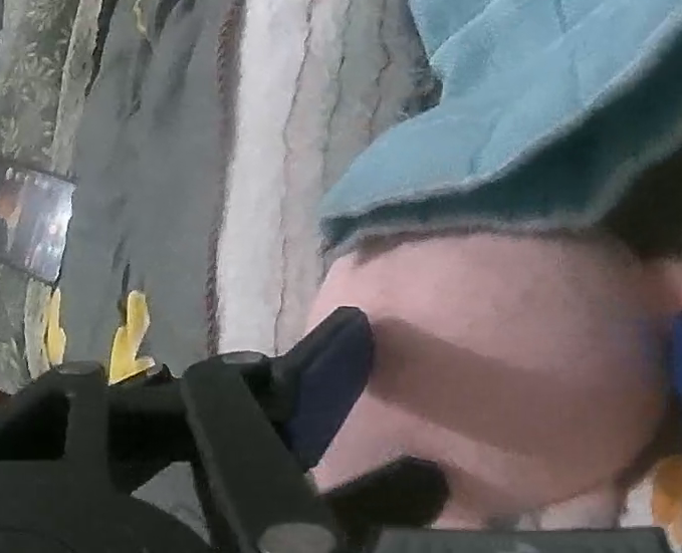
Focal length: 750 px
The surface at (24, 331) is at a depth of 54.6 cm.
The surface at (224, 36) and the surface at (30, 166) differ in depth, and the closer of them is the surface at (224, 36).
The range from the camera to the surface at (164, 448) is 9.1 cm.
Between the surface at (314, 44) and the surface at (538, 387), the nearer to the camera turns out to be the surface at (538, 387).
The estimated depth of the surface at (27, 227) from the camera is 54.5 cm.
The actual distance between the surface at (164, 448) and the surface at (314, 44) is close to 19.1 cm.
